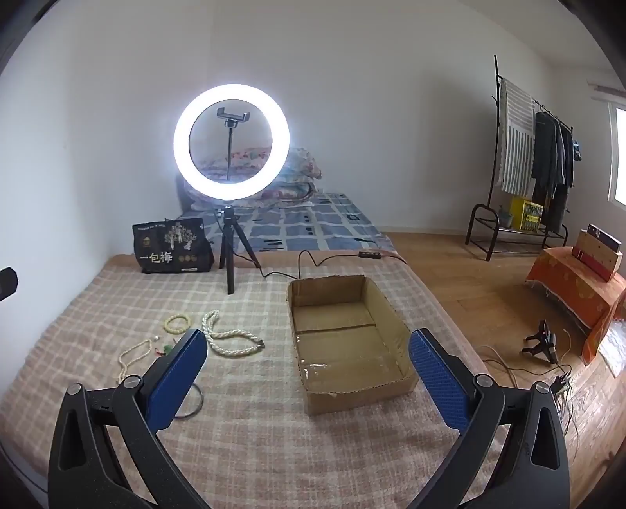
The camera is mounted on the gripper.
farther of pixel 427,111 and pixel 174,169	pixel 427,111
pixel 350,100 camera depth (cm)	141
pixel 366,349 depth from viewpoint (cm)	38
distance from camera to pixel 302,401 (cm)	30
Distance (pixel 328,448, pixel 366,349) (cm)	19
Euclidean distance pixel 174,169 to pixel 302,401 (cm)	125
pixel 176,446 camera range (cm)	21
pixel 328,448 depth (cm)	23
